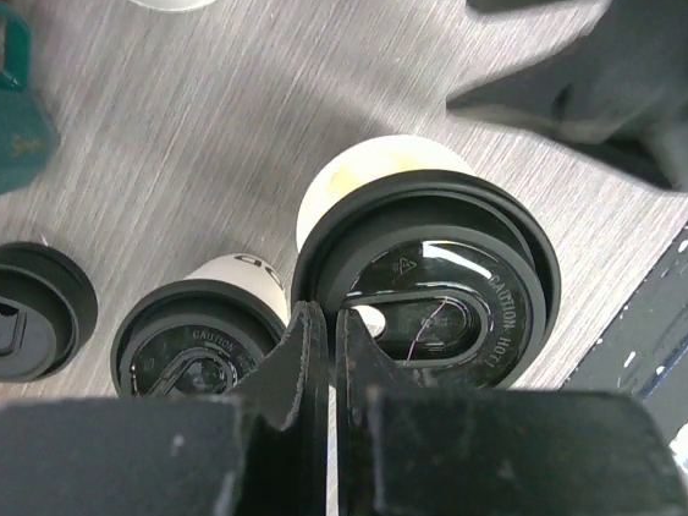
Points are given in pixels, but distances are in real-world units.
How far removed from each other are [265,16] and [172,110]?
8.3 centimetres

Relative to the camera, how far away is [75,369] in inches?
13.70

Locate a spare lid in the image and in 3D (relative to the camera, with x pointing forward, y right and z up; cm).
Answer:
(11, 313), at (29.0, -20.4, -3.4)

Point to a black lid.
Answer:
[438, 289]

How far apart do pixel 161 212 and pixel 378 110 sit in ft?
0.520

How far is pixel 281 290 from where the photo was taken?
310 millimetres

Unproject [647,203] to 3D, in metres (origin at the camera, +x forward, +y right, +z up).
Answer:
(0.333, 0.212, 0.038)

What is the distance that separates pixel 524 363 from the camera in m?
0.159

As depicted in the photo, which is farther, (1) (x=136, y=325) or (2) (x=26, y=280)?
(2) (x=26, y=280)

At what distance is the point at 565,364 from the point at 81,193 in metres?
0.368

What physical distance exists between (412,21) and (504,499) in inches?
12.30

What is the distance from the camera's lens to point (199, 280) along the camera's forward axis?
226 millimetres

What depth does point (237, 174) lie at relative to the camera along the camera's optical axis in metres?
0.316

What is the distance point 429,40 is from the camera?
29.9cm

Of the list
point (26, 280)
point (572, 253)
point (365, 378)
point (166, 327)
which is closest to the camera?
point (365, 378)

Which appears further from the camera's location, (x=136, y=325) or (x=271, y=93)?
(x=271, y=93)

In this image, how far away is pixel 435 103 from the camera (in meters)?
0.309

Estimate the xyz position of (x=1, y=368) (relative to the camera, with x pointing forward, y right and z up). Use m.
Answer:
(0.302, -0.218, -0.070)

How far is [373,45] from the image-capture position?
29.8cm
